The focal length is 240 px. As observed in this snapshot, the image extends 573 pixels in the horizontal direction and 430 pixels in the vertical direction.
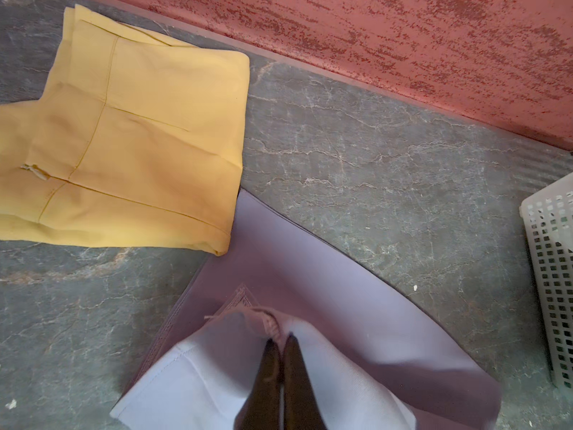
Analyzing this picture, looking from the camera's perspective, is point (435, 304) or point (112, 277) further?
point (435, 304)

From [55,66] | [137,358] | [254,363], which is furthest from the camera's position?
[55,66]

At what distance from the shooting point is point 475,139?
0.439 meters

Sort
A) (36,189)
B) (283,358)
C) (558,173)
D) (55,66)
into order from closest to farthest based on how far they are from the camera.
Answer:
(283,358) → (36,189) → (55,66) → (558,173)

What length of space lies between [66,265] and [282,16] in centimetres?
36.5

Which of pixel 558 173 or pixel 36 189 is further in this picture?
pixel 558 173

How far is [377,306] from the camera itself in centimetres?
30.4

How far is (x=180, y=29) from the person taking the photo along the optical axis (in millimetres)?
309

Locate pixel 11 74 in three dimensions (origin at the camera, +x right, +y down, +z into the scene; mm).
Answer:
(-281, -134, 239)

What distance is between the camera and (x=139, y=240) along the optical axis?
22.1 cm

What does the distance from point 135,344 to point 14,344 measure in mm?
91

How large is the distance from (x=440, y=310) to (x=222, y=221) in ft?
1.017

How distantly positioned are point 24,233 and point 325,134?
33.4 cm

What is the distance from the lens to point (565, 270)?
1.156ft

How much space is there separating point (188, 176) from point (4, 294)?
0.178 m

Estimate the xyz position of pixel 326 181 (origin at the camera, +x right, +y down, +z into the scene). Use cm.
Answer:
(5.2, -4.2, 32.4)

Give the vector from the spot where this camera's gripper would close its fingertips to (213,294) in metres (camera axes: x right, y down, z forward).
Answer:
(-0.073, 0.027, 0.156)

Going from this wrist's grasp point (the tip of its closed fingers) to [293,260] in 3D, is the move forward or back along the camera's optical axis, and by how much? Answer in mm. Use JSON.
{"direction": "forward", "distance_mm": 191}

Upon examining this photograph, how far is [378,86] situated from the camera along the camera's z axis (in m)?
0.398

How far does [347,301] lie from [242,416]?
252 mm

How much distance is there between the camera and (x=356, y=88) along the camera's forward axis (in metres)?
0.381

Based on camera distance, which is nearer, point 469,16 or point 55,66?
point 55,66

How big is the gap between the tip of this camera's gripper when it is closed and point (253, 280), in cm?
17.7

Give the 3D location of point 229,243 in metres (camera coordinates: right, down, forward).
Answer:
(-0.063, 0.030, 0.267)

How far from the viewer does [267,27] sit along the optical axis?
0.335 meters

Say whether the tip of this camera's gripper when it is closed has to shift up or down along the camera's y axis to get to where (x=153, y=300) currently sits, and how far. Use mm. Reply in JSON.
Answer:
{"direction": "down", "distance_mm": 28}

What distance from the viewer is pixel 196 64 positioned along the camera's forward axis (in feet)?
0.896
